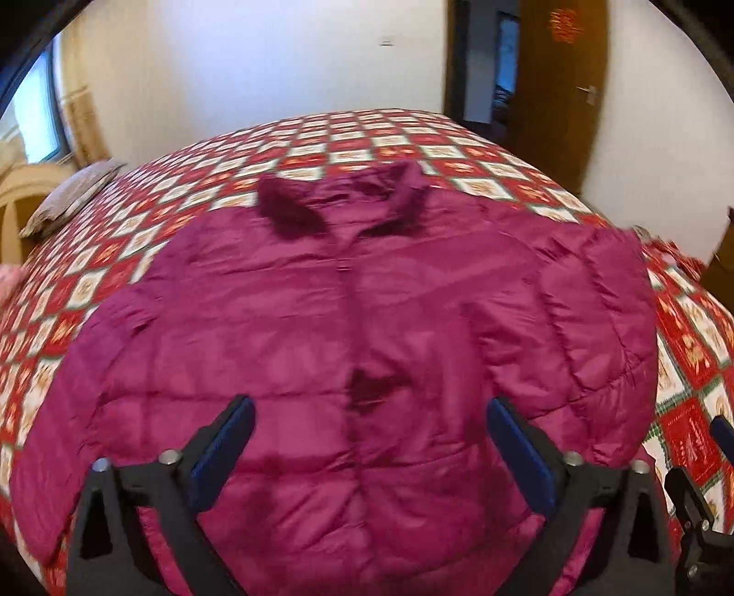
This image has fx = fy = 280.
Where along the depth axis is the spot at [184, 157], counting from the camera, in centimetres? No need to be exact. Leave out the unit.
72
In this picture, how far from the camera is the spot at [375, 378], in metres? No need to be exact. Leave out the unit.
0.17
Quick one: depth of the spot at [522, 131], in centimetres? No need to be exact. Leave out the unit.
188
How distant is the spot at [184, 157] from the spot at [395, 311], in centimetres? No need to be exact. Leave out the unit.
101
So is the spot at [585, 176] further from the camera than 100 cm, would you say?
Yep
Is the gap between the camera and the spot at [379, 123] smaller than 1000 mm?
Yep
